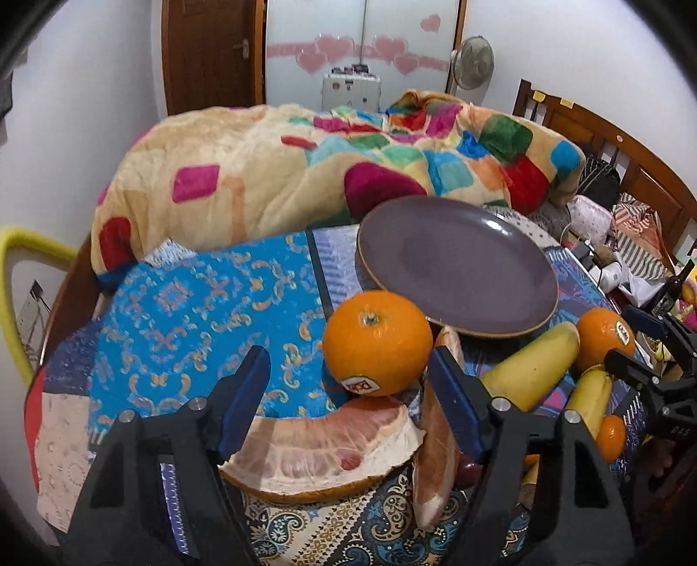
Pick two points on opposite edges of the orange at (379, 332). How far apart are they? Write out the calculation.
Physical span: about 5.8 cm
Edge pixels: (359, 394), (393, 293)
Span in the image = sqrt((393 - 359)^2 + (394 - 293)^2) = 107 px
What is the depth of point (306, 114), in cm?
74.0
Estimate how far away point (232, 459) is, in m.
0.10
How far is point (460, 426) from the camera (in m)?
0.07
